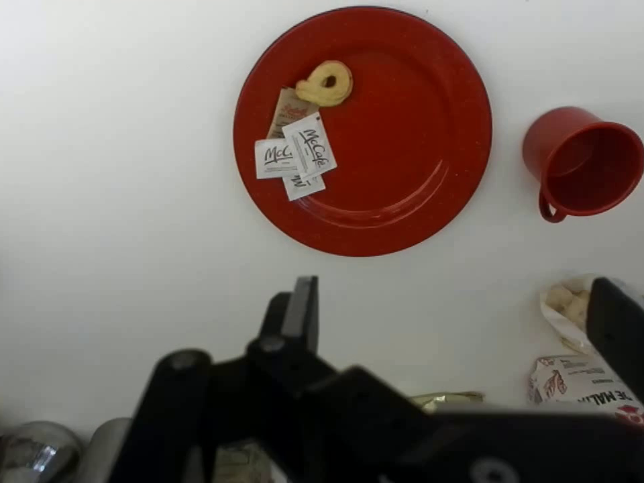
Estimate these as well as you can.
Depth to the plate located at <398, 127>, please.
Answer: 51 cm
Find the real distance, not the image one, between pixel <89, 422> and the plate located at <398, 127>.
Answer: 64 cm
What is the depth value of pixel <540, 145>?
Answer: 46 cm
